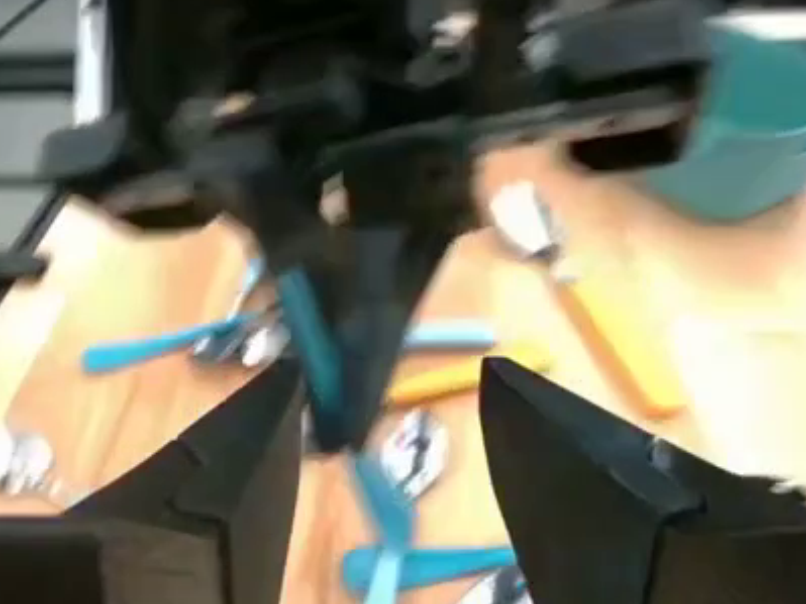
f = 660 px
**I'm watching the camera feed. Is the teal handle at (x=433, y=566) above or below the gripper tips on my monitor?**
below

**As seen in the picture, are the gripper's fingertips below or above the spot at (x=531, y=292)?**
below

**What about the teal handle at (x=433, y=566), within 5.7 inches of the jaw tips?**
no

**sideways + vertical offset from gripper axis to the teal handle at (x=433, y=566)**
right: 1.4 inches, then down: 6.5 inches

